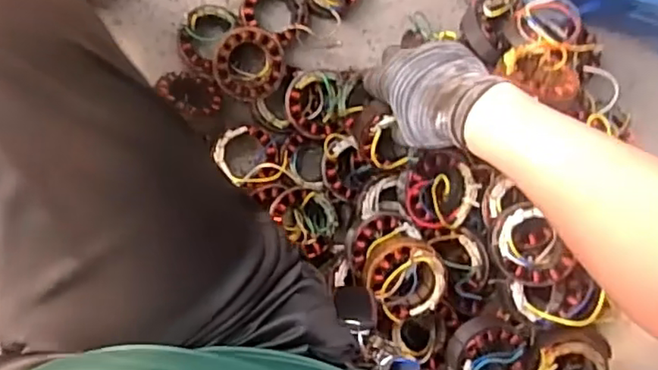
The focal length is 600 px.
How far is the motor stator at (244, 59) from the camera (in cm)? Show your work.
Edge pixels: (244, 24), (244, 102)
Physical span ≈ 9.6 cm
Span in pixels = 102 - 24 = 78 px
Depth = focal length · physical span / span in pixels = 600 · 9.6 / 78 = 73.8 cm
